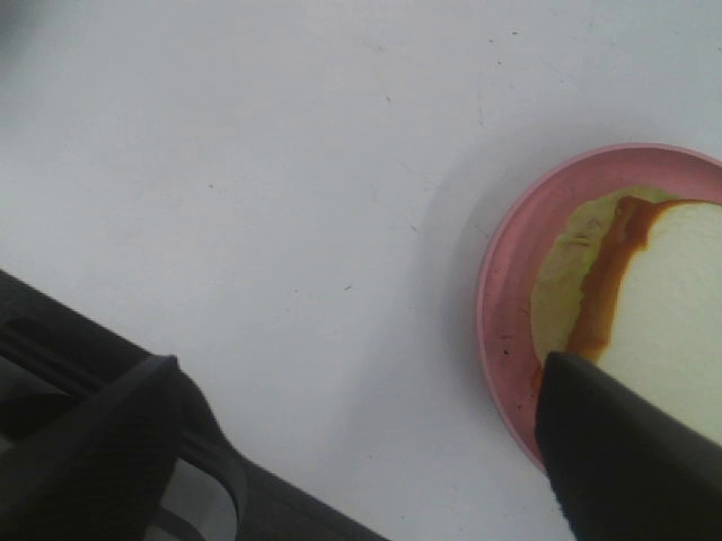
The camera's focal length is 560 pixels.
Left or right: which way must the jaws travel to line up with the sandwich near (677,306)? right
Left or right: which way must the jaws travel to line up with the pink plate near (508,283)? right
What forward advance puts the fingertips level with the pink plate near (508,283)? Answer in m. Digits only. 0.206
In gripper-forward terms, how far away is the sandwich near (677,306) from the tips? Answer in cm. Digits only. 16.2
